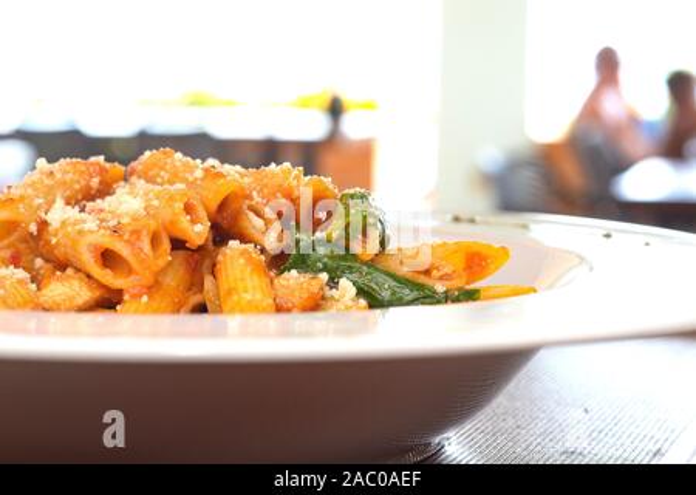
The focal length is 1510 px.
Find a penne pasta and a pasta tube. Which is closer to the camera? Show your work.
Penne pasta: at (446, 263), depth ≈ 50.8 cm
Pasta tube: at (166, 286), depth ≈ 45.5 cm
Compare the depths: 45.5 < 50.8
Closer: pasta tube
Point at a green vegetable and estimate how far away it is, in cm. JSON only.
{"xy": [375, 280], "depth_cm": 48.0}
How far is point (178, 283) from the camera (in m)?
0.461
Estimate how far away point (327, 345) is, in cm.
35.5
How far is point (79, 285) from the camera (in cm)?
44.5
